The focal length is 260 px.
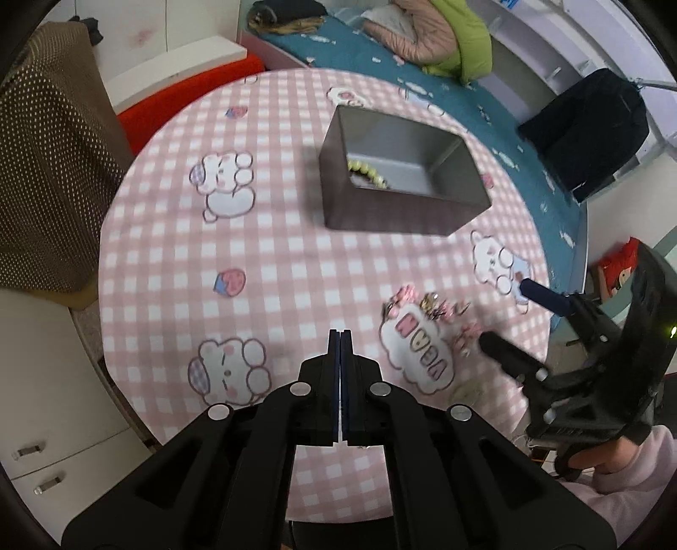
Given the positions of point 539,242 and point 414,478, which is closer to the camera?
point 414,478

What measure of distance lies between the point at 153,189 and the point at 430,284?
281mm

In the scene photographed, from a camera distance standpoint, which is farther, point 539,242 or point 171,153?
point 539,242

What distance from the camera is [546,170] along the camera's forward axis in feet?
3.442

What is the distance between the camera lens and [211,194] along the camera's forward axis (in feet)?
0.674

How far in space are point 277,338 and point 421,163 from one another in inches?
9.72

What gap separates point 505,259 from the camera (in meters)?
0.286

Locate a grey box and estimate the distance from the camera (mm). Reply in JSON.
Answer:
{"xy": [393, 211], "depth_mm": 202}

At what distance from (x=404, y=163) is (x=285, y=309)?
21.1 centimetres

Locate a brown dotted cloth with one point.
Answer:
(46, 169)

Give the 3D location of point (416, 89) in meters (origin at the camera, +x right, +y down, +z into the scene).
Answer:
(0.334, -0.782, 0.871)

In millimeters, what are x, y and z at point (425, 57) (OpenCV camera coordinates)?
(426, -1048, 886)

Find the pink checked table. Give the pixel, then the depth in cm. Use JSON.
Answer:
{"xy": [295, 262], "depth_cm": 20.9}

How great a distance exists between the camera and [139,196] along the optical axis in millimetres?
184

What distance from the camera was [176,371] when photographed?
157mm

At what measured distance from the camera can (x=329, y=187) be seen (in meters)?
0.208

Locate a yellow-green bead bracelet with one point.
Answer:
[368,171]

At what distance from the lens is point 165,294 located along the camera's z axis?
6.72 inches

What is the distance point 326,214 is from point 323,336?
103 mm

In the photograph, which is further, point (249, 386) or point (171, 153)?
point (171, 153)

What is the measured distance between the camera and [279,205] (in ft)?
0.723
